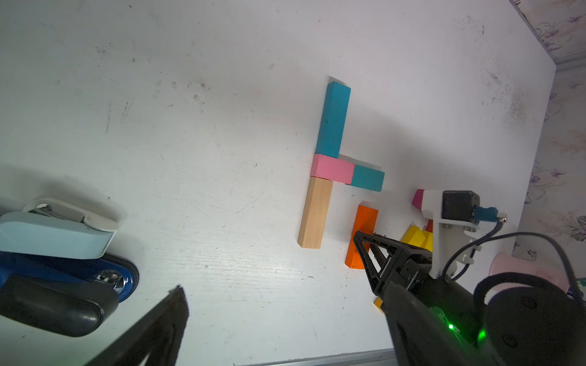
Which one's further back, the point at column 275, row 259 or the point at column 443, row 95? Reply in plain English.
Looks like the point at column 443, row 95.
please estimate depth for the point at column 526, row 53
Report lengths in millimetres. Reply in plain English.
I'd estimate 479 millimetres.
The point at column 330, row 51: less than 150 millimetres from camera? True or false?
false
